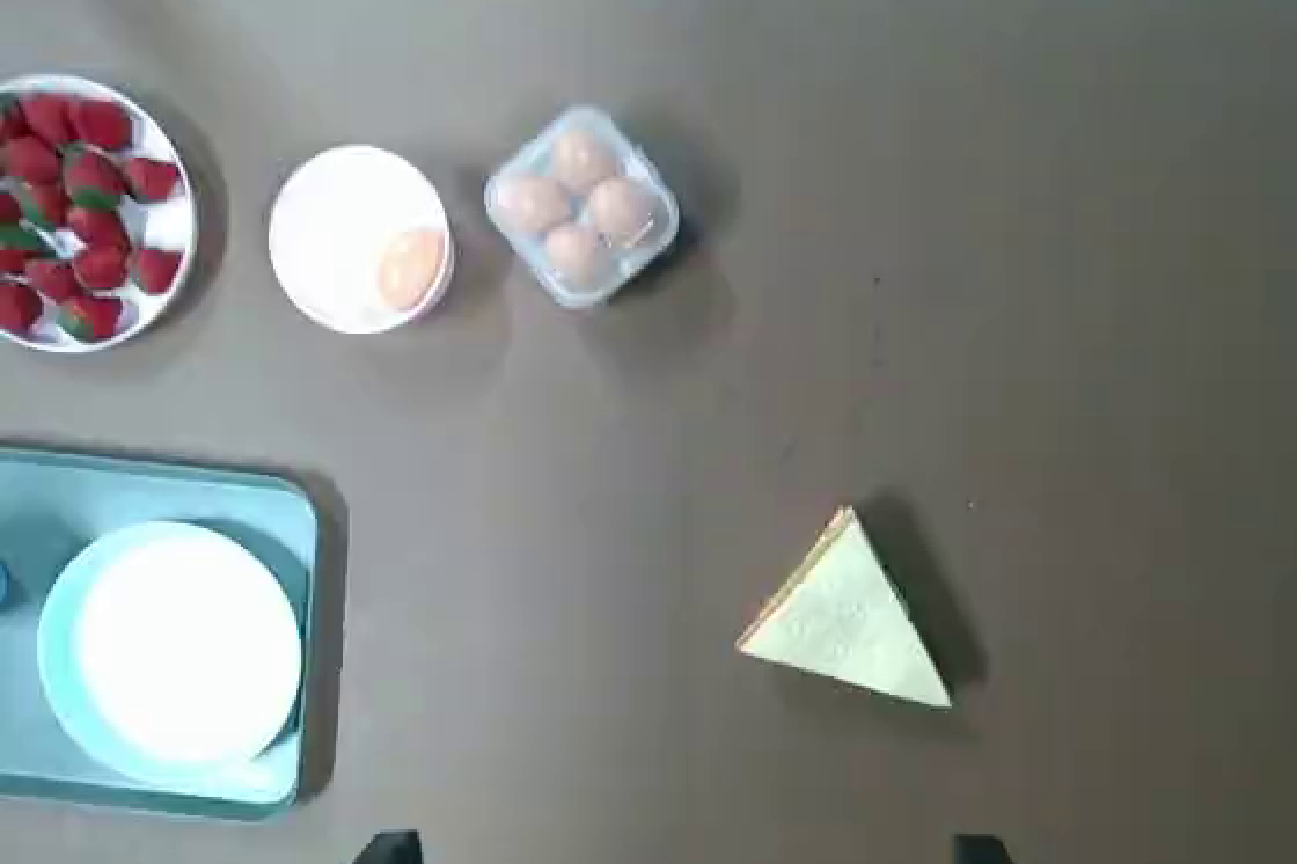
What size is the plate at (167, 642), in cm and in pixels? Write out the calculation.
True size: about 17.6 cm
Edge pixels: (42, 683), (293, 616)
Apparent size = sqrt((293 - 42)^2 + (683 - 616)^2) = 260 px
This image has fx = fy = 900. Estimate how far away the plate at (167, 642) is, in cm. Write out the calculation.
Distance from the camera = focal length * true size / apparent size = 900 * 17.6 / 260 = 60.9 cm
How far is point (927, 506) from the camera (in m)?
0.625
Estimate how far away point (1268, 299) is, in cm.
60.7
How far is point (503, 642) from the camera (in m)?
0.638
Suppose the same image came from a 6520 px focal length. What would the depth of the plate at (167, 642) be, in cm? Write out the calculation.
Distance from the camera = focal length * true size / apparent size = 6520 * 17.6 / 260 = 441.4 cm
